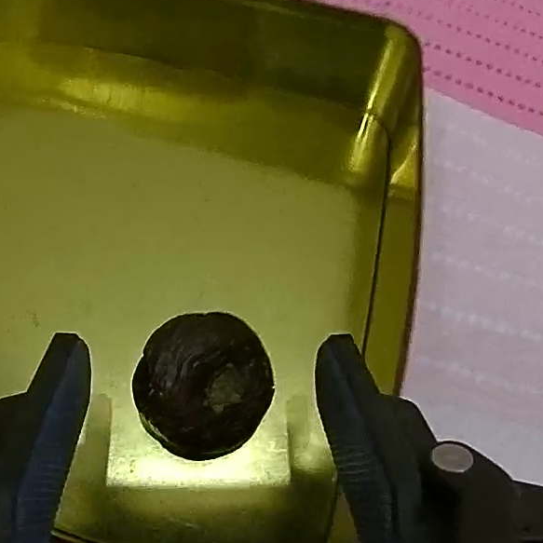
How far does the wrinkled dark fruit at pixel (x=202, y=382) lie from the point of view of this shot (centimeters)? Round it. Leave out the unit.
14
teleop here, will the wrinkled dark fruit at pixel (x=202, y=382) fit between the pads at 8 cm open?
yes
